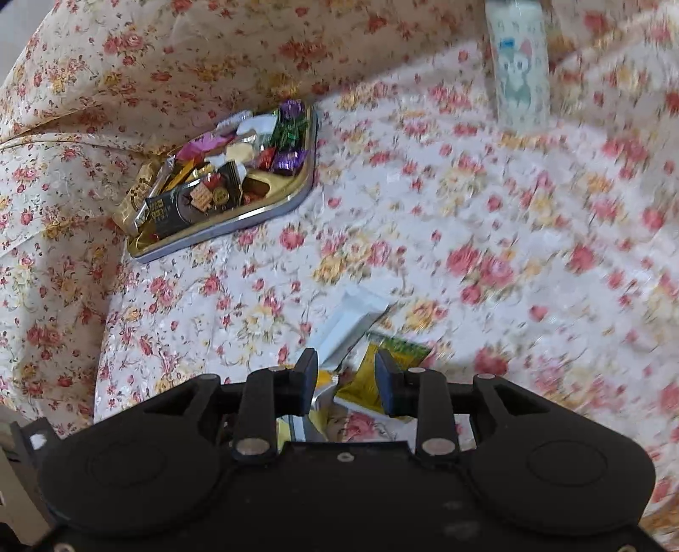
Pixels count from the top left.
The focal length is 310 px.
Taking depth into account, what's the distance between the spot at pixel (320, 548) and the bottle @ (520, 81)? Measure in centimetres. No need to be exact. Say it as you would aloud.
thirty-seven centimetres

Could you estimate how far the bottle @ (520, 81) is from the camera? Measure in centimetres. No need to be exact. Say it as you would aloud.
twenty-five centimetres

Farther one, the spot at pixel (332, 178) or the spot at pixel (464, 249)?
the spot at pixel (332, 178)

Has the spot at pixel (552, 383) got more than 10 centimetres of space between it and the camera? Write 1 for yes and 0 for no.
1

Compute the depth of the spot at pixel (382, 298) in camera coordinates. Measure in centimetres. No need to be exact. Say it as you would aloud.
twenty-six centimetres

